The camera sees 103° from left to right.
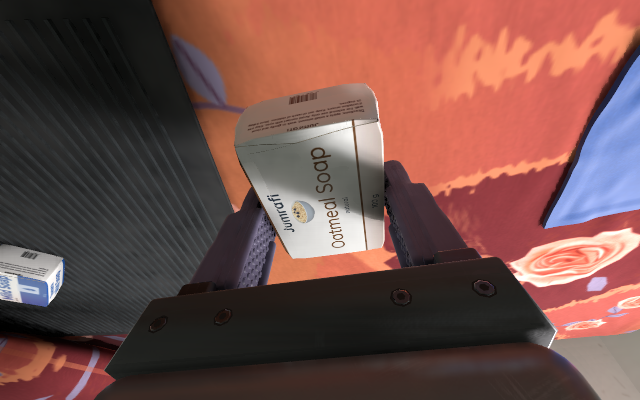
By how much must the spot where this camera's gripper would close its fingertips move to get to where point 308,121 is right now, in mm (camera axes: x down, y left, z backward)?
(-26, 8, 55)

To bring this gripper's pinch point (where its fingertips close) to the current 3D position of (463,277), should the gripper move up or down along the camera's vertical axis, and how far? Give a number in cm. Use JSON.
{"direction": "down", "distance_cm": 2.2}

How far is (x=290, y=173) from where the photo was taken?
110 mm

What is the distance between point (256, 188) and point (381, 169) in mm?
56

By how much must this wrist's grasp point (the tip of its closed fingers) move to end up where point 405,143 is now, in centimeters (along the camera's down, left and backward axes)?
(-4.5, -7.1, -7.0)

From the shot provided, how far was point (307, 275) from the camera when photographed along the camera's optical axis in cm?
39.2

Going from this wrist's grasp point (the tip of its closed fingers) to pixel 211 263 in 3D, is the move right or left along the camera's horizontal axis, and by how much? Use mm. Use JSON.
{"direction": "left", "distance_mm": 45}

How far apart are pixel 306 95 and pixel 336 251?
0.09 m

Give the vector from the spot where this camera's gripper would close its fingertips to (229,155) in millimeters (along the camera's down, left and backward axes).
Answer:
(-35, 84, -73)

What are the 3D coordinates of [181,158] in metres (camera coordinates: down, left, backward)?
(-0.036, 0.120, -0.222)

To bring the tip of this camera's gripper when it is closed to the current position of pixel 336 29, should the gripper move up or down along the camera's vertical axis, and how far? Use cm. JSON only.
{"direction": "up", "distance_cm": 10.2}

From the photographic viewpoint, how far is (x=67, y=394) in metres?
0.47

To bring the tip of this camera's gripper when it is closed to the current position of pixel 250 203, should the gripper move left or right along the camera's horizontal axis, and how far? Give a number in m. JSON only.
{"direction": "left", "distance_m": 0.040}

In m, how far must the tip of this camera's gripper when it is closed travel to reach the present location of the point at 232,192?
0.14

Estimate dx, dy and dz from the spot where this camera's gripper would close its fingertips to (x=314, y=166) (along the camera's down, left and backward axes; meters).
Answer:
(-0.010, 0.006, 0.046)

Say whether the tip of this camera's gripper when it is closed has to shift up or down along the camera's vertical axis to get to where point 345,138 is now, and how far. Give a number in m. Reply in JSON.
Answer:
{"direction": "up", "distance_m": 0.019}

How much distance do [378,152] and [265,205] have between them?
0.192ft

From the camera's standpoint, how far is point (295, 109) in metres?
0.11

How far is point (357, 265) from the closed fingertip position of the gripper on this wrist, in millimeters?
248

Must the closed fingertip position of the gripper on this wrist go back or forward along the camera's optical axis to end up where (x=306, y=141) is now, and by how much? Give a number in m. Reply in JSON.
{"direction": "back", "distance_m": 0.055}
